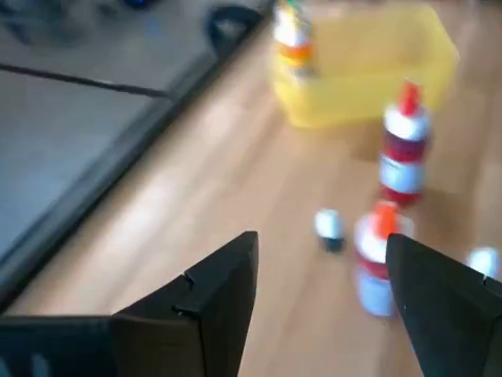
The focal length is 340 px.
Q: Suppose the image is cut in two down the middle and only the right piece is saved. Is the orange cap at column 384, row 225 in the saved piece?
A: yes
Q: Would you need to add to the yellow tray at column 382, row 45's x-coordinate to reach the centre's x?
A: no
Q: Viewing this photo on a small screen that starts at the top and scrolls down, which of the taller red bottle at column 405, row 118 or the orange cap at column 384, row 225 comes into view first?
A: the taller red bottle
